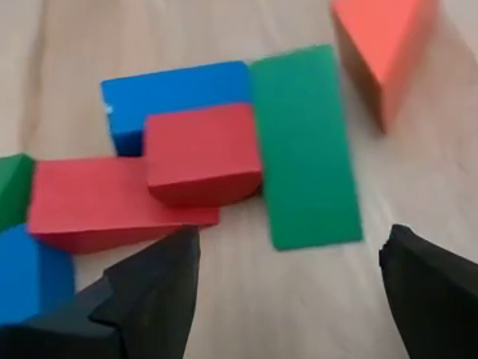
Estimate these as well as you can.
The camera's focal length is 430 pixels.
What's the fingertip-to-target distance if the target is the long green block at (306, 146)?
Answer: 4.0 cm
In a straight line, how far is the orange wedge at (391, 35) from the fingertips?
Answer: 7.2 cm
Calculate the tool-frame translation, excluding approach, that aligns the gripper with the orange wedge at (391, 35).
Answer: 3.2 cm right, then 4.8 cm up
